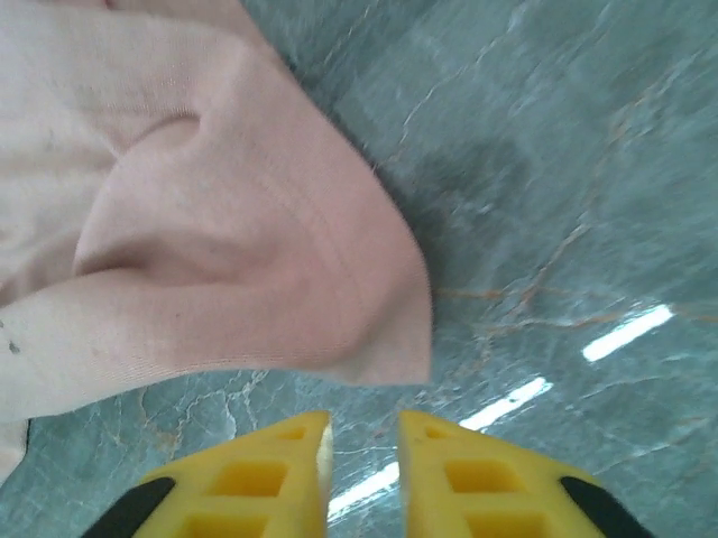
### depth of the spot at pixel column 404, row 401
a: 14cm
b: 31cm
a

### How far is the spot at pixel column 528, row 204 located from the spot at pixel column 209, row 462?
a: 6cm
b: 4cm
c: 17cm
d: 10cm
d

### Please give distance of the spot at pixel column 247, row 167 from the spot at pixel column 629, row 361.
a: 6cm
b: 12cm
b

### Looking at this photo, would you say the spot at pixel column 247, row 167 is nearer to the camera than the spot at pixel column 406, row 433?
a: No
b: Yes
a

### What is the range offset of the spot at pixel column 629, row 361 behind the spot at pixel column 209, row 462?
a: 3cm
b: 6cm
b

